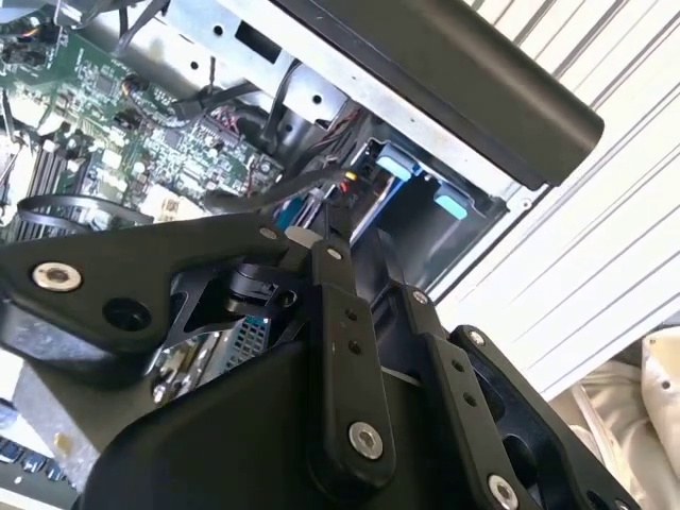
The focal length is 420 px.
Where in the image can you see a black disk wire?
(269, 194)

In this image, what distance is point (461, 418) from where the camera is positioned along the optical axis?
7.5 centimetres

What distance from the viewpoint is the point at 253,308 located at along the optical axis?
0.344 ft

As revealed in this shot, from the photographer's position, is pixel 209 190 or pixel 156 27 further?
pixel 209 190

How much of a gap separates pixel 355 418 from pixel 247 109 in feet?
0.92

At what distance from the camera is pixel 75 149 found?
33.4 cm

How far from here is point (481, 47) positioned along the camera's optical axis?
0.15m

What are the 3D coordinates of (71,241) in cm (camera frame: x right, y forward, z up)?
(-4.7, 7.4, 0.2)

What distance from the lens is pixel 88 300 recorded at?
66 millimetres

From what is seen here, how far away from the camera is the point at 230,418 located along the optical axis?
65mm

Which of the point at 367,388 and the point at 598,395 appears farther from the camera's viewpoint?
the point at 598,395

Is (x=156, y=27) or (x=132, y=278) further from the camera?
(x=156, y=27)

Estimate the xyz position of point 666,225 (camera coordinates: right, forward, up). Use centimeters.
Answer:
(28.1, 35.7, 2.4)

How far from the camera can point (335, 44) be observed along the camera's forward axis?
0.502 ft

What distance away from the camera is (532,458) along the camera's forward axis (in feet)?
0.29

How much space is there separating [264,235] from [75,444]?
60 mm

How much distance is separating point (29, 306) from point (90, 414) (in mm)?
18

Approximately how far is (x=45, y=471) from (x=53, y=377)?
0.39m
